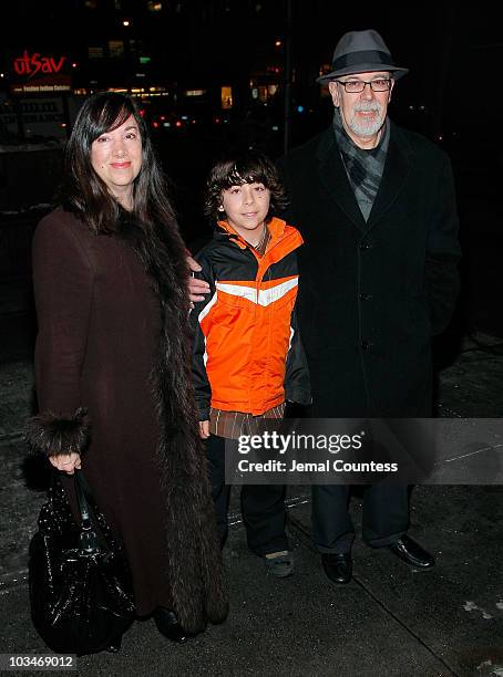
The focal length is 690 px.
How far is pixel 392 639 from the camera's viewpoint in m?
3.13

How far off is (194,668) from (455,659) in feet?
3.75

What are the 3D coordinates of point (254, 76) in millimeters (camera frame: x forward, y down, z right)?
(71750, -27331, 289)

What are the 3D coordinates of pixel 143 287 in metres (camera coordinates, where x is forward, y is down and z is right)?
(2.65, -0.20, -0.42)

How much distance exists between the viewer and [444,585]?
3508 mm

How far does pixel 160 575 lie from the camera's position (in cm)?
302

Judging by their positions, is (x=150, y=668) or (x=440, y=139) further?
(x=440, y=139)

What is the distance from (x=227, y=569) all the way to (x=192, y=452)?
1.14 m

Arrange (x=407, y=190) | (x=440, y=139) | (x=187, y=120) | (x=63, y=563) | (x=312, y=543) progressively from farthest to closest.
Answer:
1. (x=187, y=120)
2. (x=440, y=139)
3. (x=312, y=543)
4. (x=407, y=190)
5. (x=63, y=563)

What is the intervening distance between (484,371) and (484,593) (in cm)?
314

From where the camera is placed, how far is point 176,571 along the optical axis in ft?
9.58

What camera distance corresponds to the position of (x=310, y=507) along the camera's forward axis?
425 centimetres

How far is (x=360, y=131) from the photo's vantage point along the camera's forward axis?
306 centimetres

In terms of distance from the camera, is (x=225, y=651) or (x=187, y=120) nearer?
(x=225, y=651)

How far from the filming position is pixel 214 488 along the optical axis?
132 inches

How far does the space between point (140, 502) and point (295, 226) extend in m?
1.45

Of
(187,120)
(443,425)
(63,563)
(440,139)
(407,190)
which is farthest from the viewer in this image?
(187,120)

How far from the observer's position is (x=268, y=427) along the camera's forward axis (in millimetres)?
3371

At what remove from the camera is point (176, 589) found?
2.93 metres

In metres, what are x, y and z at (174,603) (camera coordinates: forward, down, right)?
(3.00, 1.16, -0.34)

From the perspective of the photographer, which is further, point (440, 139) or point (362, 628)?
point (440, 139)

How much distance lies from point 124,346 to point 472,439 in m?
3.22

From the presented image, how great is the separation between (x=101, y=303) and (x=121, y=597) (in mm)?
1186
